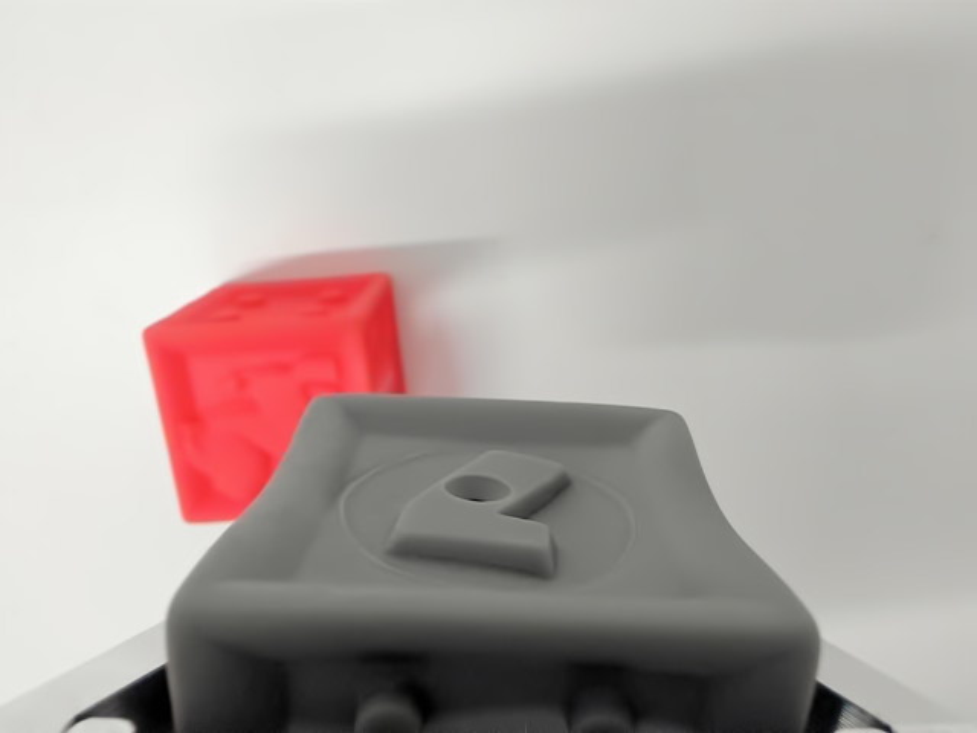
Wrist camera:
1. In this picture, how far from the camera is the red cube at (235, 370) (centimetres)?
19.6 cm
